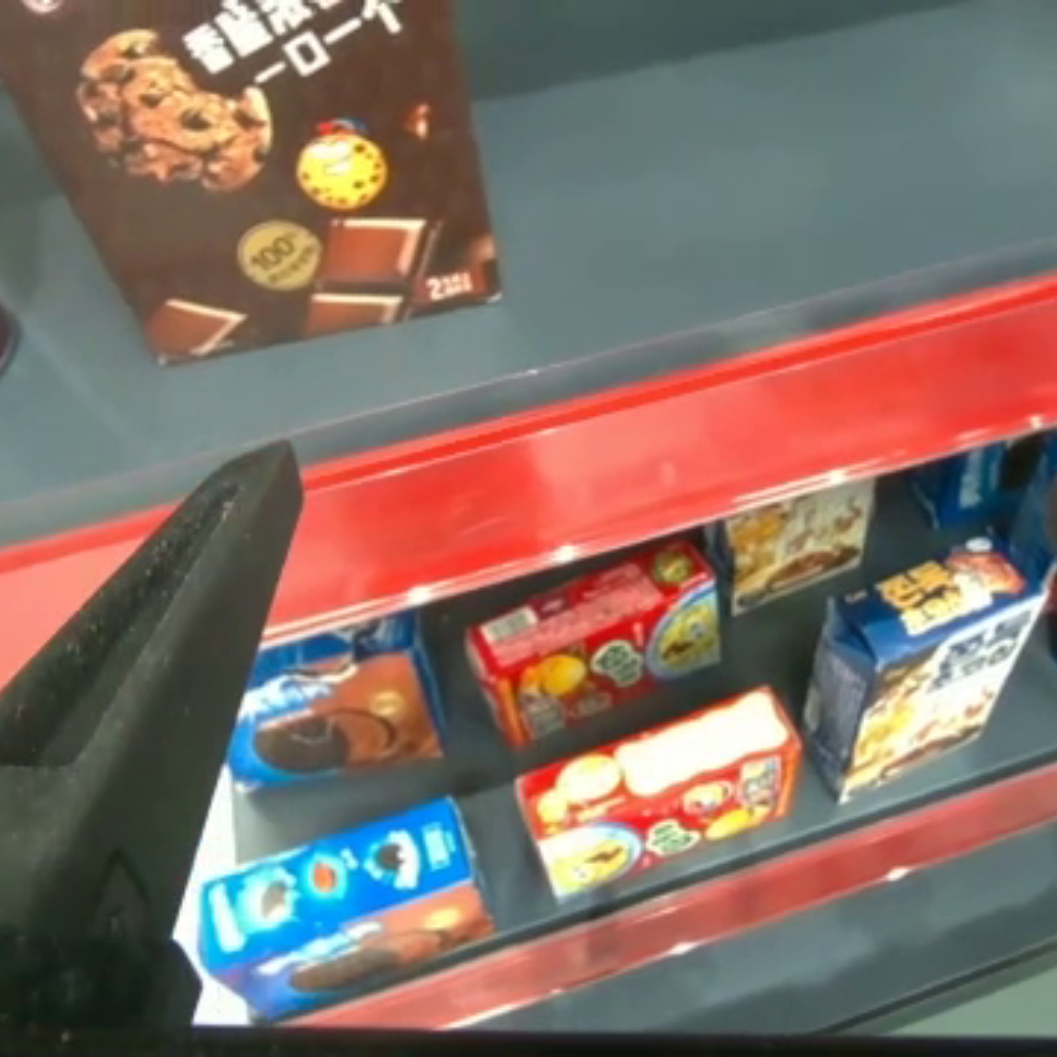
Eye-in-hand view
How far does the red carton located at (618, 632) extend at its longest?
15.7cm.
From this vantage point, how far off is the red carton located at (618, 632)?
60.1cm.
